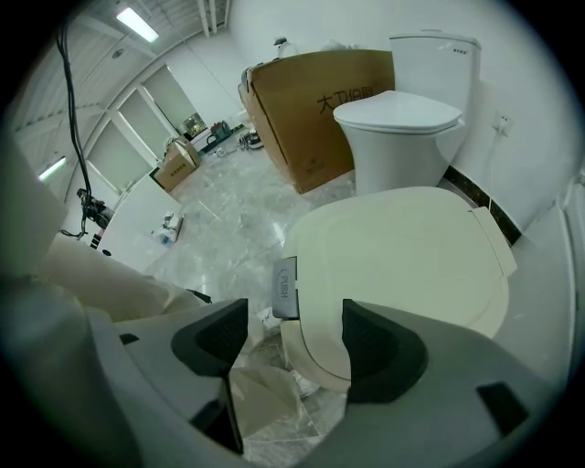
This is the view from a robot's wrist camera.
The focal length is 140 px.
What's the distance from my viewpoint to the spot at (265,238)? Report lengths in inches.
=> around 27.1 in
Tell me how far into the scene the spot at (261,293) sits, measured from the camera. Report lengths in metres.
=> around 0.541 m
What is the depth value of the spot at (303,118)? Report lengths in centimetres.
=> around 47.8 cm
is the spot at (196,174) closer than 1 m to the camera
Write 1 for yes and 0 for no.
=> 0
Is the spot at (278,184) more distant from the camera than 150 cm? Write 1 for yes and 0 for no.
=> 0
